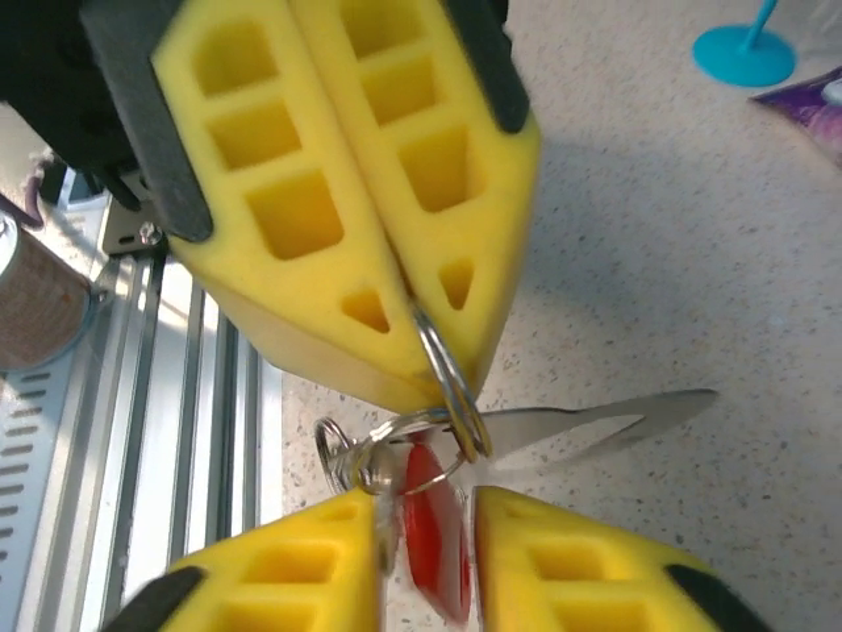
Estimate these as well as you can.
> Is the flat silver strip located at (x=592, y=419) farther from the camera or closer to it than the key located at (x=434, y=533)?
farther
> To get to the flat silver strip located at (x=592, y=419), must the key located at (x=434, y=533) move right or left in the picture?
right
